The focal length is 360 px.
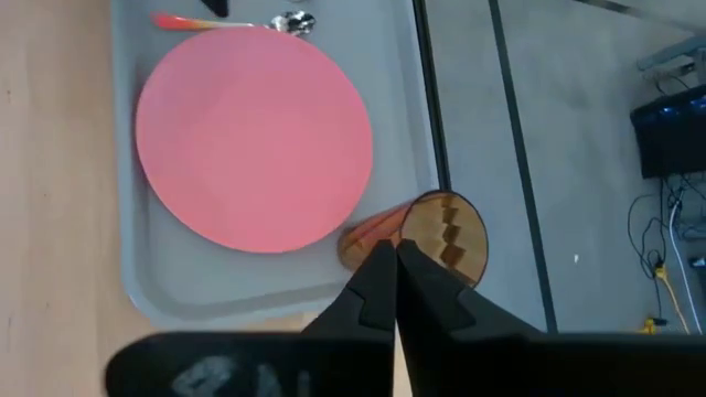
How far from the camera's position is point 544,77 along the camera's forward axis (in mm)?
1945

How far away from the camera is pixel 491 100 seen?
1745 millimetres

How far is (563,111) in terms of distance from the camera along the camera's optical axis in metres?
1.969

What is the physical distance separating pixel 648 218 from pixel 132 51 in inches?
105.56

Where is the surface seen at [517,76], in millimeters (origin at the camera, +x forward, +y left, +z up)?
(1855, -853, 638)

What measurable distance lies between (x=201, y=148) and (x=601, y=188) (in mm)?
2248

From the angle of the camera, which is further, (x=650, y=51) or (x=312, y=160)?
(x=650, y=51)

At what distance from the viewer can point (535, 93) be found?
1895mm

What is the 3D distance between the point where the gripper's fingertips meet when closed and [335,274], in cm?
31.7

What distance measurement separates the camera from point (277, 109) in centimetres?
41.4

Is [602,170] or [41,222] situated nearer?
[41,222]

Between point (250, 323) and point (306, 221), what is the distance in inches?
4.73

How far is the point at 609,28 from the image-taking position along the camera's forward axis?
2.305m

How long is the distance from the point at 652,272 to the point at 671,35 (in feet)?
6.068

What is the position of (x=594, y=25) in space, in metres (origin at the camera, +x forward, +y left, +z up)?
(2.235, -1.511, 1.092)

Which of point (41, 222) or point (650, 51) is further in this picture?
point (650, 51)

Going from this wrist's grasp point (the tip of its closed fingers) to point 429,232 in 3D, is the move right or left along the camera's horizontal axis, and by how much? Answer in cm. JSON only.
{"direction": "right", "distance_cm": 5.7}

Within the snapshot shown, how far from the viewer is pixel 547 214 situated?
5.876 feet

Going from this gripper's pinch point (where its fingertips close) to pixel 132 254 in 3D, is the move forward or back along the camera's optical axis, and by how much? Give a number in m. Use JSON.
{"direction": "forward", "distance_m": 0.213}

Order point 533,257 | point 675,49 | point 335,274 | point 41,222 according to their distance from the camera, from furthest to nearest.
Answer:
point 675,49
point 533,257
point 335,274
point 41,222

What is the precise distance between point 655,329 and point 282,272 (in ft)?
7.942

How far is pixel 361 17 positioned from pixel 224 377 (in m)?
0.521

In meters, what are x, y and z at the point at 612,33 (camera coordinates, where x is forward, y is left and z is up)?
(2.307, -1.682, 1.077)

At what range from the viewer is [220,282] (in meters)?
0.362

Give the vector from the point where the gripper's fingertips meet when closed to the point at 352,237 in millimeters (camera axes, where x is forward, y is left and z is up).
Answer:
(295, 12, -24)

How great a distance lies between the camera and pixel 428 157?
1.559 feet

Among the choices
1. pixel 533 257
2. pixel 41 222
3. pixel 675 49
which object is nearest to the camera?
pixel 41 222
